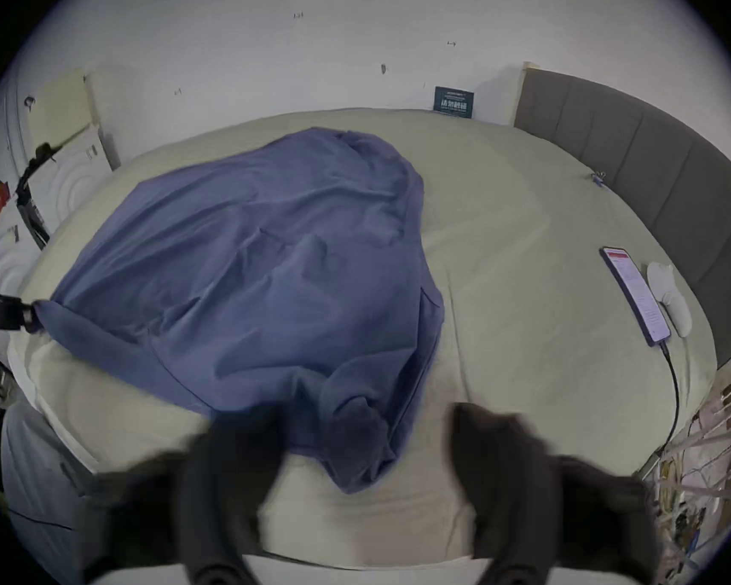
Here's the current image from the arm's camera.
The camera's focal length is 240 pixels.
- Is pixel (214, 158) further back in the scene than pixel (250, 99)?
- No.
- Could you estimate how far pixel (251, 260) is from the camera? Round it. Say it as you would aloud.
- Twenty-three centimetres.
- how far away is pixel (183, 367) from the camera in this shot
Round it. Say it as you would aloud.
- Seventeen centimetres.
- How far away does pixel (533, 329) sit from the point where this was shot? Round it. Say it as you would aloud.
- Sixteen centimetres.
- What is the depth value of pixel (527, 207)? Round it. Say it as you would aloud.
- Twenty-seven centimetres.
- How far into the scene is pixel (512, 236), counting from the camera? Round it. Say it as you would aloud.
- Twenty-three centimetres.
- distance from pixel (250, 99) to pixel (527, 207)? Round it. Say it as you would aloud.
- One hundred sixteen centimetres.
